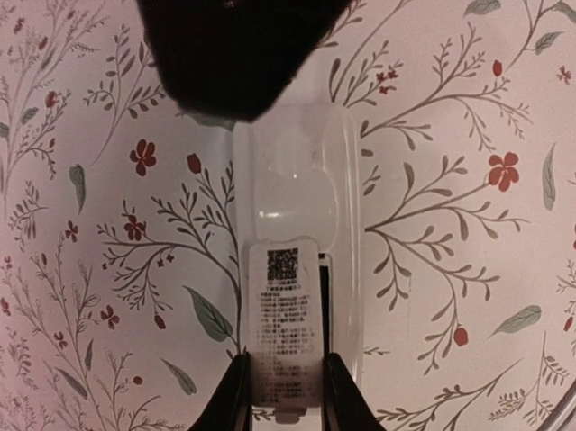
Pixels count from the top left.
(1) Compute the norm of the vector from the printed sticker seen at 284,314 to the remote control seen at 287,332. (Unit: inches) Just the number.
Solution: 0.2
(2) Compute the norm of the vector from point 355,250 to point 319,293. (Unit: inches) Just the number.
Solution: 1.3
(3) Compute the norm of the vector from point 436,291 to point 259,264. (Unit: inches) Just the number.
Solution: 3.1
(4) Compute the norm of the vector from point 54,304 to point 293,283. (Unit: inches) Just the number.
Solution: 6.8
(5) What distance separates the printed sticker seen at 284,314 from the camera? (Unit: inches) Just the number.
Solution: 3.7
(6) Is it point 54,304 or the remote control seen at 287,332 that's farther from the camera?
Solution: point 54,304
